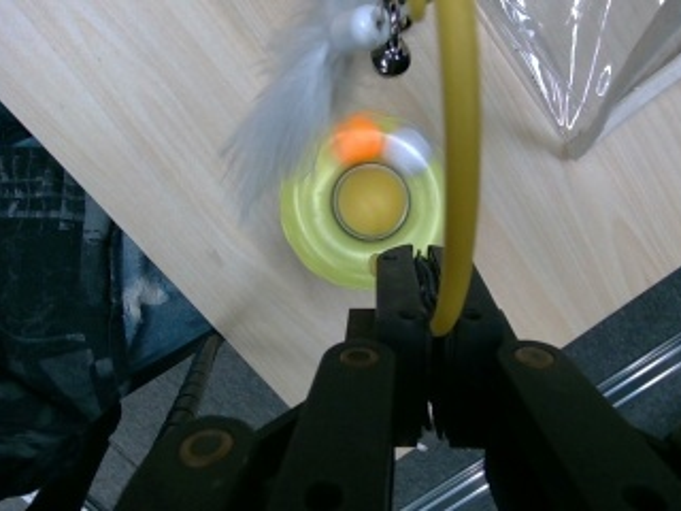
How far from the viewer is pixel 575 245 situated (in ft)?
0.960

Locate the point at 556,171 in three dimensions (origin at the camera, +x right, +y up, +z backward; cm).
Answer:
(13.6, 5.3, -28.0)

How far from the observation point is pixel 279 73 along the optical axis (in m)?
0.267

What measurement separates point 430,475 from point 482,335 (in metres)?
1.210

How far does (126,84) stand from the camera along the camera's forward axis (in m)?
0.272

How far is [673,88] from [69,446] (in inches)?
23.62

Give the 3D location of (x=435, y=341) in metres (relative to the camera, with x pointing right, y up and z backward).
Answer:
(0.017, -0.016, -0.084)

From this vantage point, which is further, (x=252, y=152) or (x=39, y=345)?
(x=39, y=345)

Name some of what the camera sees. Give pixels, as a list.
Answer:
- grey feather (286, 101)
- clear bag (611, 54)
- small bell (390, 58)
- orange ball (358, 137)
- thin yellow rod (458, 160)

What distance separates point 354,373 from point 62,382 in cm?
31.3

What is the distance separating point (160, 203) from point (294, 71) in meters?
0.113

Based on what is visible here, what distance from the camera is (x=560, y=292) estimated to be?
0.989 feet

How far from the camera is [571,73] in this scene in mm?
263

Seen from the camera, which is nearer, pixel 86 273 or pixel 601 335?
pixel 86 273

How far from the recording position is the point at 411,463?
3.721 ft

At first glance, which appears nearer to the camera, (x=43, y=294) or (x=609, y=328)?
(x=43, y=294)

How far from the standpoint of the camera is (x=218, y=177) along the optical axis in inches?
11.23

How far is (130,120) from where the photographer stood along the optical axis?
277mm
